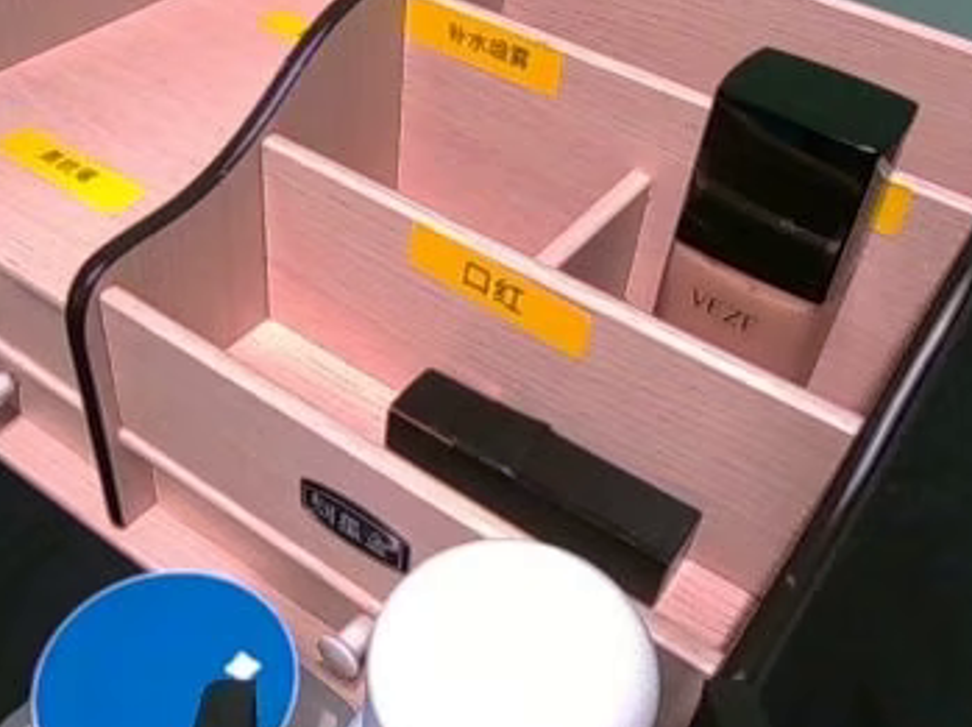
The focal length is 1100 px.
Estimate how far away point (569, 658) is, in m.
0.12
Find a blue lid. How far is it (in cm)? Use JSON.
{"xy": [160, 678], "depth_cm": 22.3}
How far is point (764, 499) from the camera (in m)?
0.24
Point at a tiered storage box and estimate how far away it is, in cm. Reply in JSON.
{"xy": [104, 32], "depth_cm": 35.7}
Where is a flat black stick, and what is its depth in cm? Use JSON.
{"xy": [533, 483], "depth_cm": 25.3}
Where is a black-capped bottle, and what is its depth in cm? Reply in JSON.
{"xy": [784, 215], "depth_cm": 23.3}
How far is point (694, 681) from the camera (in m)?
0.19
